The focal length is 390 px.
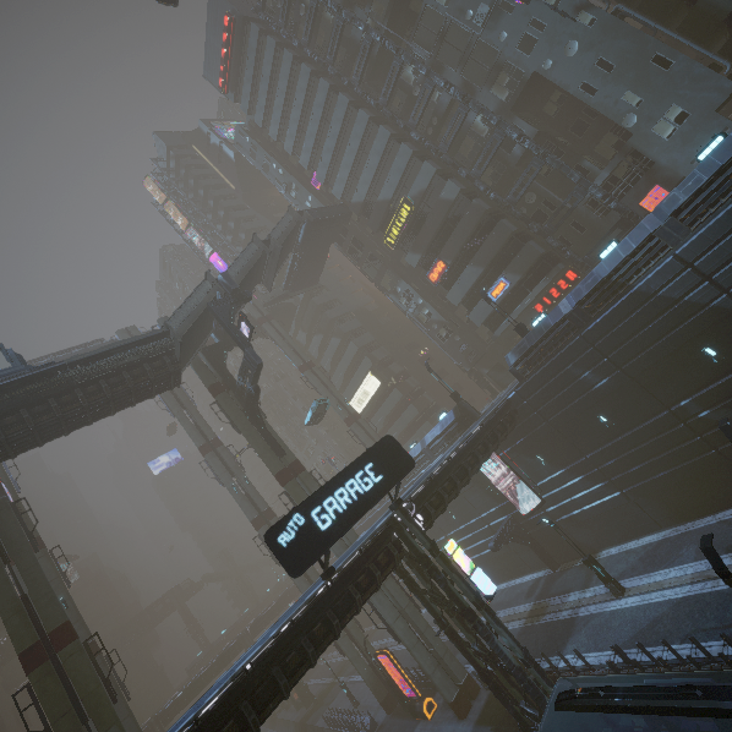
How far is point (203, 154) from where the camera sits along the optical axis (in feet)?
221

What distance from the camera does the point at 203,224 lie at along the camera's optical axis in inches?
2609

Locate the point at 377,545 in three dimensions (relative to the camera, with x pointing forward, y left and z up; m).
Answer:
(18.28, -0.51, -8.27)

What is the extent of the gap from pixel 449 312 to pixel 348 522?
31.7 metres

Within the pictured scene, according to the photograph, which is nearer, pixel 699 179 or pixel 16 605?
pixel 699 179

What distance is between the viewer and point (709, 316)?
19148mm

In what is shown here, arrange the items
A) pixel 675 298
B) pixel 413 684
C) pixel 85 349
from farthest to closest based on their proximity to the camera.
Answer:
pixel 85 349
pixel 413 684
pixel 675 298

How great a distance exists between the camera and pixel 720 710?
8.68 metres

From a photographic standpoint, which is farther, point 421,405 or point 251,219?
point 251,219

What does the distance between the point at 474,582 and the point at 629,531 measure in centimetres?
1373

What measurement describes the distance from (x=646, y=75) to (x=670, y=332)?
1879 cm

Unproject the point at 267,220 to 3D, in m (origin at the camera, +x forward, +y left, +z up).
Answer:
(64.42, 16.49, 24.21)

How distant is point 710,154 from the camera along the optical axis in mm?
17691

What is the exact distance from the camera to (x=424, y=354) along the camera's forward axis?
58.6 meters

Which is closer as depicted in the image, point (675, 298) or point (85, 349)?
point (675, 298)

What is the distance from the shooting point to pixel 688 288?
19.2m

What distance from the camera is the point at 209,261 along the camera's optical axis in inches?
2561

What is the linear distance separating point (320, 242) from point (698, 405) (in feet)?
122

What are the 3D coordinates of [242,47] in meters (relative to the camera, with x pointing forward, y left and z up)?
(44.74, 14.40, 37.24)

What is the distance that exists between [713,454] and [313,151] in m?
44.0

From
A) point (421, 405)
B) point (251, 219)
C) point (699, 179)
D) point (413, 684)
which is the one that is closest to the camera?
point (699, 179)

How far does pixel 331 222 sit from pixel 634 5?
29191mm

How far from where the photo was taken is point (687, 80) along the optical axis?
82.6 ft
